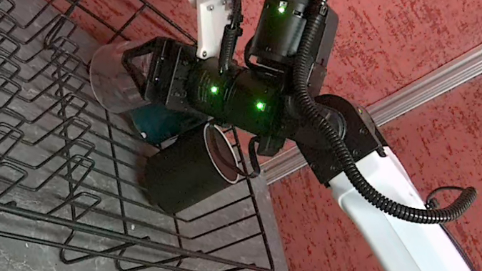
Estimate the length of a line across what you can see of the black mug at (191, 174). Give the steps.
Actual size ≈ 8.0 cm
Edge pixels: (174, 141), (204, 199)
Size in the image = √((204 - 174)² + (199 - 141)²) = 65 px
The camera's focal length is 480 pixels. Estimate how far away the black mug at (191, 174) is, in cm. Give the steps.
Distance = focal length · actual size / size in the image = 480 · 8.0 / 65 = 59.1 cm
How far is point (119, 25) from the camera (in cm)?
75.3
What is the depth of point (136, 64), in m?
0.558
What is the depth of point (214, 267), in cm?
72.8
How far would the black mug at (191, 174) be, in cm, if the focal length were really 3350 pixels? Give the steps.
Distance = focal length · actual size / size in the image = 3350 · 8.0 / 65 = 412.3 cm
